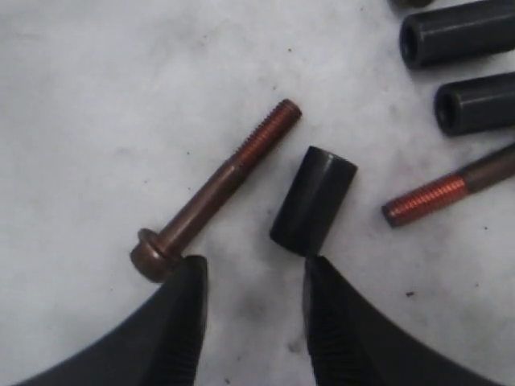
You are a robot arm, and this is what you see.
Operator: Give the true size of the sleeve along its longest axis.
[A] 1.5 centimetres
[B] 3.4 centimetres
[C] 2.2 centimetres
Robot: B
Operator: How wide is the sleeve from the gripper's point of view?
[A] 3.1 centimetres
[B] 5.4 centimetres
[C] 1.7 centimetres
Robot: C
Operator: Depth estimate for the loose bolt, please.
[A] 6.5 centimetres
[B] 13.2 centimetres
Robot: B
